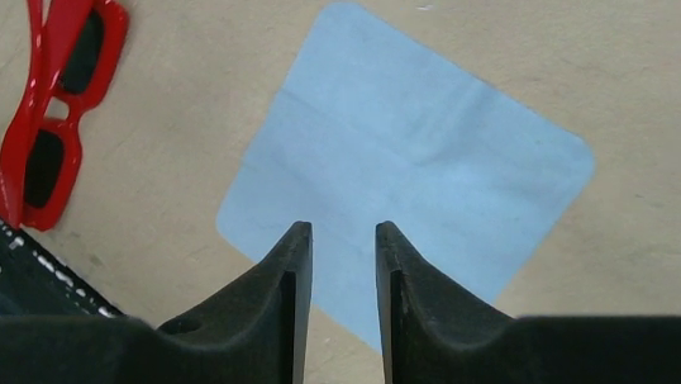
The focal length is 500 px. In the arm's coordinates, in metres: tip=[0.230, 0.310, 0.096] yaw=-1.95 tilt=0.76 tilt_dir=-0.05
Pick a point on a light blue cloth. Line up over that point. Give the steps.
Light blue cloth: at (380, 131)
Going straight down, the gripper lands at: (399, 180)
Error right in the picture ≈ -0.009 m
Error up in the picture ≈ 0.022 m
Picture right, in the arm's axes = (cos(yaw), sin(yaw)) = (cos(-1.95), sin(-1.95)) = (-0.370, -0.929)
Picture up, in the arm's axes = (-sin(yaw), cos(yaw)) = (0.929, -0.370)
Move = error right × picture right + error up × picture up = -0.009 × (-0.370, -0.929) + 0.022 × (0.929, -0.370) = (0.024, 0.000) m
Target = tip + move = (0.230, 0.310) + (0.024, 0.000) = (0.254, 0.310) m
Length of the move = √(0.024² + 0.000²) = 0.024 m
Lined up already (within 0.02 m)? 0.024 ≥ 0.02, so no
